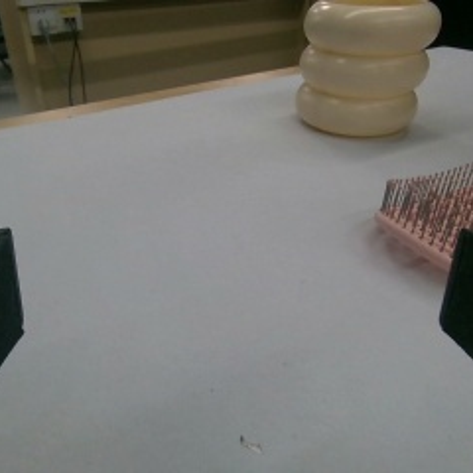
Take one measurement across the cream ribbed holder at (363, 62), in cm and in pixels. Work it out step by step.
True size ~ 9.7 cm
Edge pixels: (302, 67), (428, 67)
Size in pixels = 428 - 302 = 126 px
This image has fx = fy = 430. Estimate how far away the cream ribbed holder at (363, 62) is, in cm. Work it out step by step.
Depth = focal length * true size / size in pixels = 430 * 9.7 / 126 = 33.1 cm
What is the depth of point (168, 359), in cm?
17.0
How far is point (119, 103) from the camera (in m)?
0.53
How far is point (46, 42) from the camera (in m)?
1.44
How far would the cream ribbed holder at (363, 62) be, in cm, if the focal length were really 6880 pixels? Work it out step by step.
Depth = focal length * true size / size in pixels = 6880 * 9.7 / 126 = 529.7 cm
